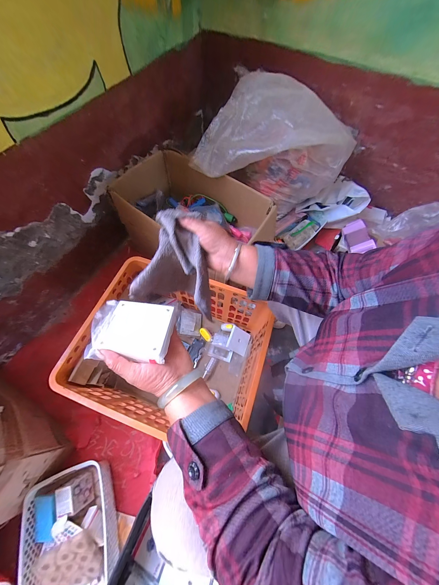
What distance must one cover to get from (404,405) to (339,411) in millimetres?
80

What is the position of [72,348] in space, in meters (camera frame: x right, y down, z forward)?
(-0.370, 0.142, 0.529)

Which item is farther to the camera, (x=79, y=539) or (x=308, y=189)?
(x=308, y=189)

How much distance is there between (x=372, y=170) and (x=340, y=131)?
1.394ft

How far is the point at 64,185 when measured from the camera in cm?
67.7

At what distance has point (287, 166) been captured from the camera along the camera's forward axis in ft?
2.54

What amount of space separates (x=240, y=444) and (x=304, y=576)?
108mm

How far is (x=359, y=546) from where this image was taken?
0.471ft

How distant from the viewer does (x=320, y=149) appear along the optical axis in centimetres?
67.6

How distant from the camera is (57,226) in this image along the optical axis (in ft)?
2.36

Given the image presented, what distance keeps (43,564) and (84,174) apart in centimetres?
107.0

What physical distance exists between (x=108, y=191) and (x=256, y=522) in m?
0.90

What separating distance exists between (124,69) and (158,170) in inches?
11.98

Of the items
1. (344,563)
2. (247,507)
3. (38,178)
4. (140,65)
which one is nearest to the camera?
(344,563)

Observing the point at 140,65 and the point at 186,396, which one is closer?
the point at 186,396

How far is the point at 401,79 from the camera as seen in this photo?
0.74 metres

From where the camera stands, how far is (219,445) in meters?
0.25

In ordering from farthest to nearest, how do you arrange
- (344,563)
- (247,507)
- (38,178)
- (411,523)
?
1. (38,178)
2. (247,507)
3. (344,563)
4. (411,523)

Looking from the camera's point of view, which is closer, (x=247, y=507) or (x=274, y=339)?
(x=247, y=507)

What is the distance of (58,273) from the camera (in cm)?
79.3

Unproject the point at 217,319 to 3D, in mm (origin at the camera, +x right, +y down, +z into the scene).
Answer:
(-8, 109, 844)

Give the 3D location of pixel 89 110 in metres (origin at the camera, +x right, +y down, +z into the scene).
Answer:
(-0.418, -0.586, 0.676)

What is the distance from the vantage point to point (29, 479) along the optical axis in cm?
53.7
